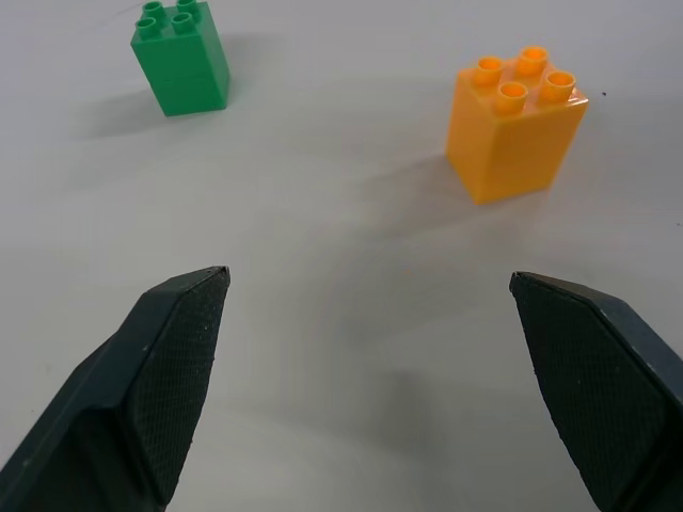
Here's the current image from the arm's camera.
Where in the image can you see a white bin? No white bin in this image.
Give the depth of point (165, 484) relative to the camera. About 6.7 centimeters.
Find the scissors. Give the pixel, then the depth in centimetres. No scissors in this image.
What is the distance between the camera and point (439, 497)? About 10.4 centimeters.
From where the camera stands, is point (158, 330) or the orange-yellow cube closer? Point (158, 330).
